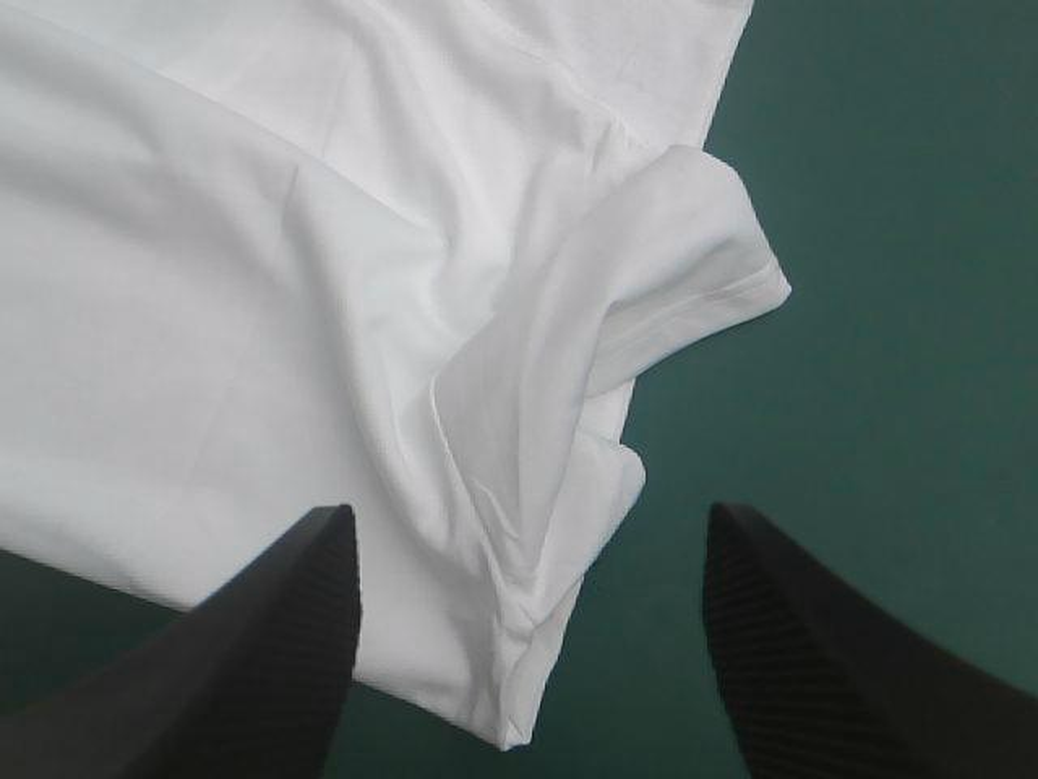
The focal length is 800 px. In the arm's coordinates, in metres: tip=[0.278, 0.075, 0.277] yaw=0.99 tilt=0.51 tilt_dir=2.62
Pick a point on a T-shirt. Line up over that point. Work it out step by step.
T-shirt: pixel (649, 276)
Where the gripper would land: (532, 512)
Offset right in the picture ~ 0.041 m
Offset up in the picture ~ 0.084 m
Picture right, in the arm's axes = (cos(yaw), sin(yaw)) = (cos(0.99), sin(0.99)) = (0.549, 0.836)
Picture up, in the arm's axes = (-sin(yaw), cos(yaw)) = (-0.836, 0.549)
Move = offset right * picture right + offset up * picture up = 0.041 * (0.549, 0.836) + 0.084 * (-0.836, 0.549) = (-0.048, 0.080) m
Goal = tip + move = (0.278, 0.075) + (-0.048, 0.080) = (0.230, 0.155) m
Length of the move = sqrt((-0.048)**2 + 0.080**2) = 0.093 m
Already lined up (within 0.02 m)? 0.093 >= 0.02, so no
